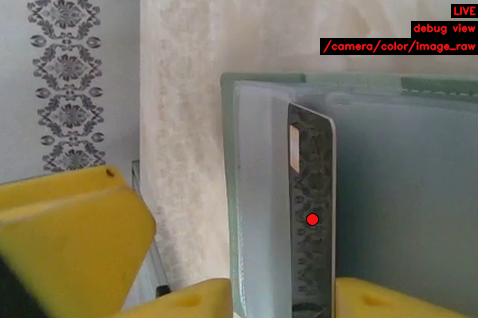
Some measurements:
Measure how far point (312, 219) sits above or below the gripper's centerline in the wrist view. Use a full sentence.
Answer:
The up/down offset of point (312, 219) from the tool axis, in the gripper's own frame, is 1.1 centimeters up.
